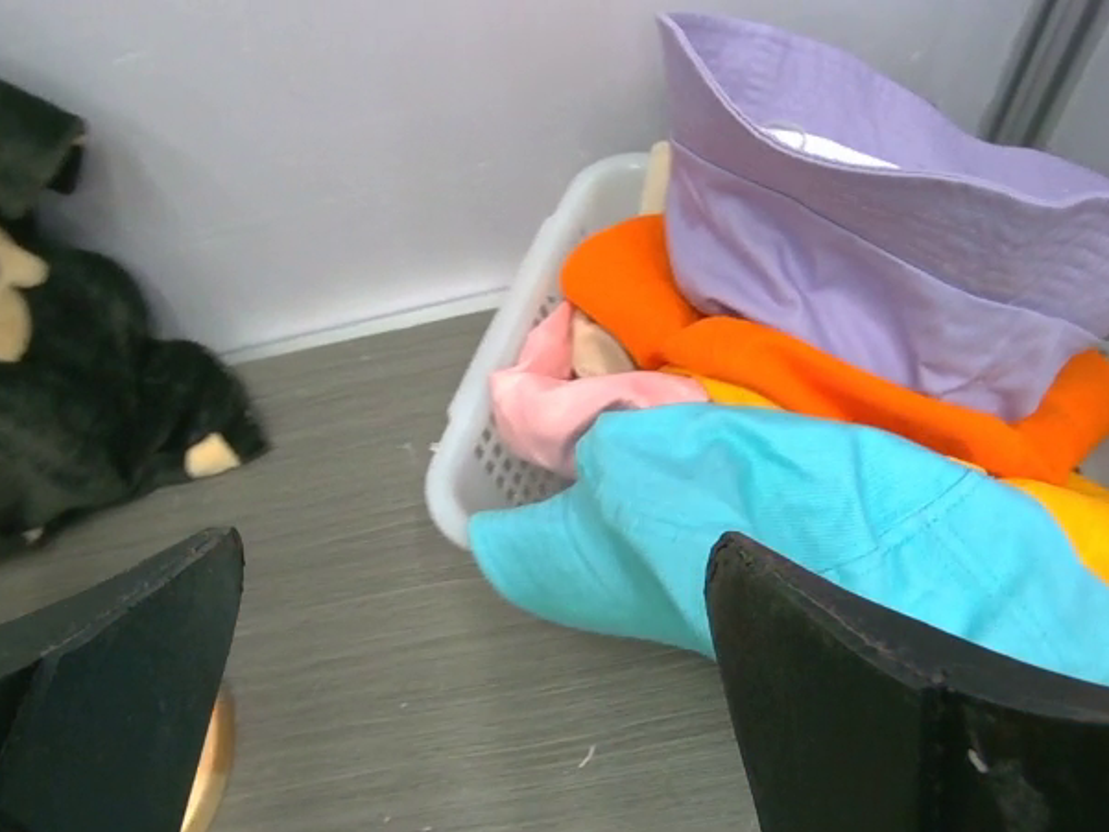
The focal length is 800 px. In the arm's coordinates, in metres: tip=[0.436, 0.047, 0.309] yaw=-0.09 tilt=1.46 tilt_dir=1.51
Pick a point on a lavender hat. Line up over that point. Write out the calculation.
Lavender hat: pixel (925, 248)
Going straight down, the gripper lands at: (587, 811)
Gap right in the picture ~ 0.152 m
Gap up in the picture ~ 0.159 m
Picture right, in the arm's axes = (cos(yaw), sin(yaw)) = (cos(-0.09), sin(-0.09)) = (0.996, -0.090)
Picture up, in the arm's axes = (-sin(yaw), cos(yaw)) = (0.090, 0.996)
Move = gap right * picture right + gap up * picture up = 0.152 * (0.996, -0.090) + 0.159 * (0.090, 0.996) = (0.166, 0.145) m
New position = tip + move = (0.436, 0.047) + (0.166, 0.145) = (0.602, 0.192) m
Distance to move = sqrt(0.166**2 + 0.145**2) = 0.220 m
Lined up already (within 0.02 m)? 0.220 >= 0.02, so no
